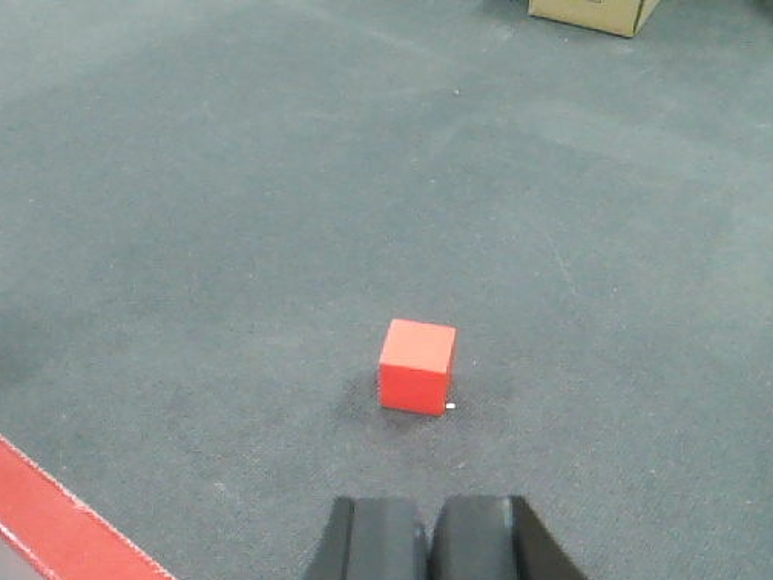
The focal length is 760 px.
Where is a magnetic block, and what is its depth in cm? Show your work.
Location: (419, 349)
Edges: (409, 410), (422, 325)
Size in pixels = sqrt((422 - 409)^2 + (410 - 325)^2) = 86 px
Physical size: about 4.5 cm
Depth = focal length * physical size / size in pixels = 760 * 4.5 / 86 = 39.8 cm
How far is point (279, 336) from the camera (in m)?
0.44
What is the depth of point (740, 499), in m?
0.37
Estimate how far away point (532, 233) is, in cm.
52.0
